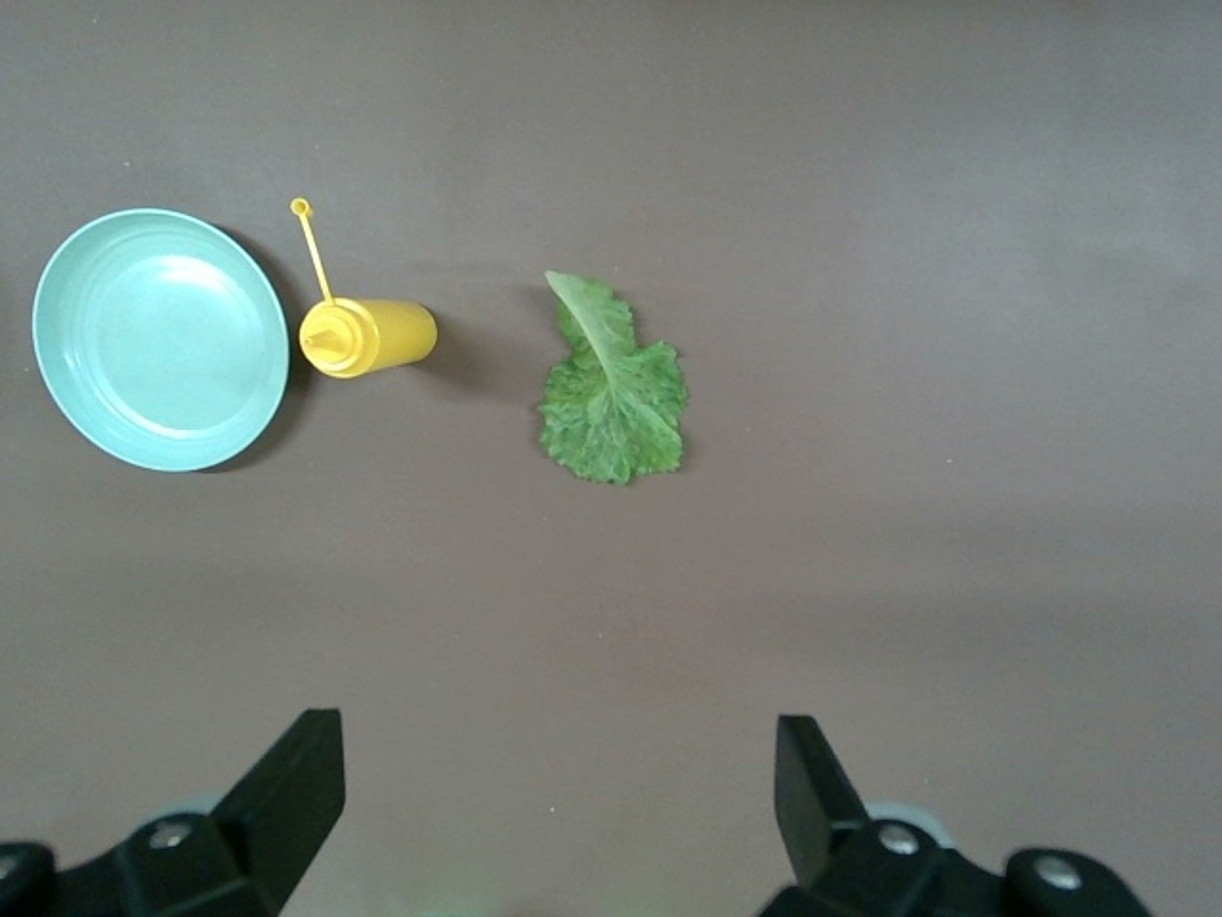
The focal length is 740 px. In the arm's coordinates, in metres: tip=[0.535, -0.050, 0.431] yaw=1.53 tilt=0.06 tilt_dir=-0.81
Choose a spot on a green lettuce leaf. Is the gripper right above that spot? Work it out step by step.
Green lettuce leaf: pixel (611, 381)
Spot straight below the gripper: (618, 454)
Gap right in the picture ≈ -0.003 m
Gap up in the picture ≈ 0.057 m
Picture right, in the arm's axes = (cos(yaw), sin(yaw)) = (cos(1.53), sin(1.53)) = (0.041, 0.999)
Picture up, in the arm's axes = (-sin(yaw), cos(yaw)) = (-0.999, 0.041)
Move = gap right × picture right + gap up × picture up = -0.003 × (0.041, 0.999) + 0.057 × (-0.999, 0.041) = (-0.057, -0.001) m
New position = tip + move = (0.535, -0.050) + (-0.057, -0.001) = (0.478, -0.051) m
Distance to move = √((-0.057)² + (-0.001)²) = 0.057 m
Lined up (within 0.02 m)? 0.057 ≥ 0.02, so no
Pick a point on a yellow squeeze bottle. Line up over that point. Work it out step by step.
Yellow squeeze bottle: pixel (373, 337)
Spot straight below the gripper: (618, 454)
Gap right in the picture ≈ -0.143 m
Gap up in the picture ≈ 0.090 m
Picture right, in the arm's axes = (cos(yaw), sin(yaw)) = (cos(1.53), sin(1.53)) = (0.041, 0.999)
Picture up, in the arm's axes = (-sin(yaw), cos(yaw)) = (-0.999, 0.041)
Move = gap right × picture right + gap up × picture up = -0.143 × (0.041, 0.999) + 0.090 × (-0.999, 0.041) = (-0.096, -0.139) m
New position = tip + move = (0.535, -0.050) + (-0.096, -0.139) = (0.439, -0.189) m
Distance to move = √((-0.096)² + (-0.139)²) = 0.169 m
Lined up before moving (within 0.02 m)? 0.169 ≥ 0.02, so no
